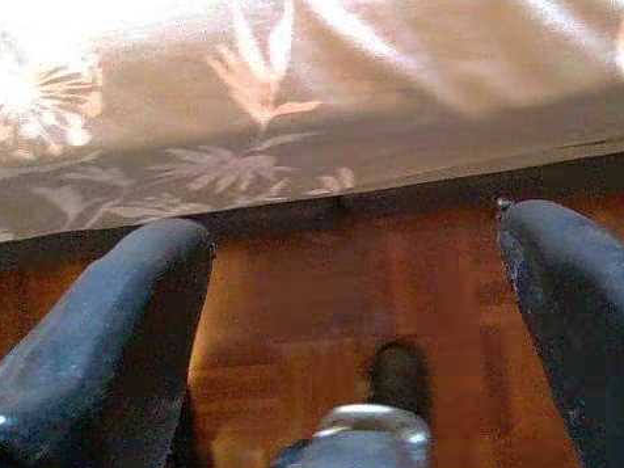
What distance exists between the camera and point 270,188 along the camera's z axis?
394 millimetres

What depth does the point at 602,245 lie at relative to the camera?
7.4 cm

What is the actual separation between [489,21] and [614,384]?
249mm

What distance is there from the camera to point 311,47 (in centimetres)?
28.6

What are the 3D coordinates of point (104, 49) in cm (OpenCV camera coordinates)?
(-11.7, -10.4, 29.7)

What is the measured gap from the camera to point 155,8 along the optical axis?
0.933ft

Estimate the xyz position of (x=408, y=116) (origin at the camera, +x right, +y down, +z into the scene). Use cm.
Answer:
(5.8, -7.2, 31.1)

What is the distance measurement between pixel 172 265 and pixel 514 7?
25.4 cm

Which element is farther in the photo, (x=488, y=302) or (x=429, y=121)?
(x=488, y=302)

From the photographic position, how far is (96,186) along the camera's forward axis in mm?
382

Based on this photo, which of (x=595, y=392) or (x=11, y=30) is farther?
(x=11, y=30)

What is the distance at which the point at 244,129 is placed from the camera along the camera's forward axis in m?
0.33

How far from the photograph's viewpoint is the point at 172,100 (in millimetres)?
318

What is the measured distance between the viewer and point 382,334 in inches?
27.71

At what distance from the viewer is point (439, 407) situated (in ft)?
2.28

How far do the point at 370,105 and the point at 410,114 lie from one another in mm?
27

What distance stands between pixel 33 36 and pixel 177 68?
8.0cm

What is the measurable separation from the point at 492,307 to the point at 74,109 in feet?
1.82

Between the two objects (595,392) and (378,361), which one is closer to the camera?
(595,392)

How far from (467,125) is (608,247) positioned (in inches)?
10.12

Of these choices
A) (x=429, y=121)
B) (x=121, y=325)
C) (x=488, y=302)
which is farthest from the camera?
(x=488, y=302)

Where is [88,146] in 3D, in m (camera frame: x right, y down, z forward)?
(-0.148, -0.059, 0.355)

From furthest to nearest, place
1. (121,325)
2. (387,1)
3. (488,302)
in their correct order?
(488,302)
(387,1)
(121,325)
